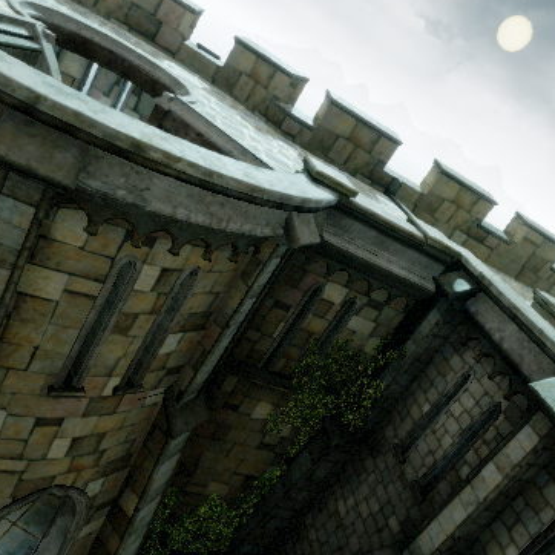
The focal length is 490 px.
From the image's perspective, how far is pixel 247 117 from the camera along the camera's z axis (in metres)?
12.1

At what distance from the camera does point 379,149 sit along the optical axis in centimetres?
1298

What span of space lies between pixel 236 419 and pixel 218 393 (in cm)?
95

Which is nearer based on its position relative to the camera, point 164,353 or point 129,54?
point 164,353

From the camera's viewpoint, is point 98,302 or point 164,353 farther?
point 164,353

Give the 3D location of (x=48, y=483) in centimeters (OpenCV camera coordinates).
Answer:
(-386, 348, 877)

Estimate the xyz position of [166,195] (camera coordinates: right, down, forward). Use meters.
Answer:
(-1.37, -1.04, 6.21)

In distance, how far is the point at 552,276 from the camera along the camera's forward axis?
54.2 ft

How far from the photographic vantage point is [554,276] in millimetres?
16525

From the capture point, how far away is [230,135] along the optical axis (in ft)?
28.3

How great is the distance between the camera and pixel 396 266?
1047 centimetres

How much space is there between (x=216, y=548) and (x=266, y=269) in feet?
30.1

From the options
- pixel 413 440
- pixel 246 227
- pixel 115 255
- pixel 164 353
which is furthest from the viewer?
pixel 413 440

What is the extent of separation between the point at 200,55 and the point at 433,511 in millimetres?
12481

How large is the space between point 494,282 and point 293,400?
551cm

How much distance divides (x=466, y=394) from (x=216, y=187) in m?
6.73

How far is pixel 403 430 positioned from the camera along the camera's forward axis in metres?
11.0

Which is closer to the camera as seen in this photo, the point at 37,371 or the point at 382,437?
the point at 37,371

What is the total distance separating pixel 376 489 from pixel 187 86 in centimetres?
985

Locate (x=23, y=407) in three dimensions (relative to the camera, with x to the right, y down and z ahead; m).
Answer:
(-3.77, 1.92, 7.70)

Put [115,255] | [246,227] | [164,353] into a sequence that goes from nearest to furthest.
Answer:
1. [115,255]
2. [246,227]
3. [164,353]

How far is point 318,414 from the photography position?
40.3 feet

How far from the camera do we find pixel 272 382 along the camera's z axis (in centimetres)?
1161
